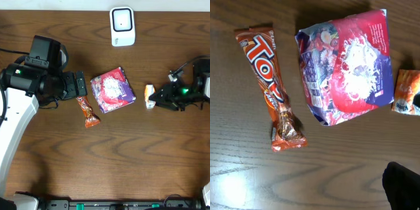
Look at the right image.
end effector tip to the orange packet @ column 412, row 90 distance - 12in
